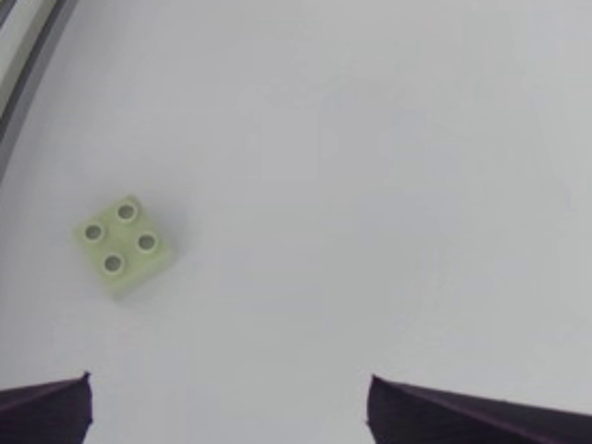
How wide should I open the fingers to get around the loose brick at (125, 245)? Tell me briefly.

The width of the loose brick at (125, 245) is 1.2 in.

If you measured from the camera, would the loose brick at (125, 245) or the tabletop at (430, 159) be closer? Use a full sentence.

Looking at the loose brick at (125, 245) and the tabletop at (430, 159), the camera sits closer to the loose brick.

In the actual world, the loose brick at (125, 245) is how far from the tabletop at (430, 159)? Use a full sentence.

Taking depth into account, the loose brick at (125, 245) and the tabletop at (430, 159) are 6.5 in apart.

